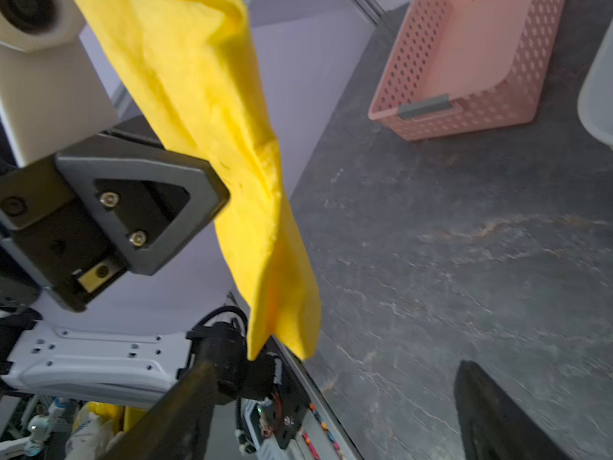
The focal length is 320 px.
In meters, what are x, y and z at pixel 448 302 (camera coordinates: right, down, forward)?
(0.156, 0.073, 0.340)

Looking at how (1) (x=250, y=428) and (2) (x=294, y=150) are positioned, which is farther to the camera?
(2) (x=294, y=150)

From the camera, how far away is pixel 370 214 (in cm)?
49.9

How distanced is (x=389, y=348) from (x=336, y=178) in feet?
1.099

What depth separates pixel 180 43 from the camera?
7.4cm

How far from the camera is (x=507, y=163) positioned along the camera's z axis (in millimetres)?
335

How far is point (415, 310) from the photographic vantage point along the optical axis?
0.371 meters

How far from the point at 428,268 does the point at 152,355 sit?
0.363 metres

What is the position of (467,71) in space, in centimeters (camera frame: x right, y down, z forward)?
(24.2, -22.2, 43.3)

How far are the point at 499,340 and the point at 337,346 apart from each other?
22.1 centimetres

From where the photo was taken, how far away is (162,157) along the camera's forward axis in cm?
13.2

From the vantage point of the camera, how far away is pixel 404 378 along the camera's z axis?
0.352m

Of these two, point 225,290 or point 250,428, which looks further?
point 225,290

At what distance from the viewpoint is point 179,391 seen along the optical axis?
0.296 feet

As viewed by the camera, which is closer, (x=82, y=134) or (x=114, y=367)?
(x=82, y=134)

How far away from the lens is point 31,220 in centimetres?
14.6

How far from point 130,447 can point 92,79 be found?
16.0 cm

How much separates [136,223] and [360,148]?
498 millimetres

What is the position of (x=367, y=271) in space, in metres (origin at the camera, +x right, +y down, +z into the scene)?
(0.091, 0.055, 0.460)

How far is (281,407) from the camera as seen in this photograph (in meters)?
0.483

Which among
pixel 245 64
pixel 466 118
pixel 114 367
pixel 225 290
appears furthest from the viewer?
pixel 225 290

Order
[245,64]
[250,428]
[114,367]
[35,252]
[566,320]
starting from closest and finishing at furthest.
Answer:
[245,64], [35,252], [566,320], [114,367], [250,428]

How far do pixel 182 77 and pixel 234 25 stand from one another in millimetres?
27
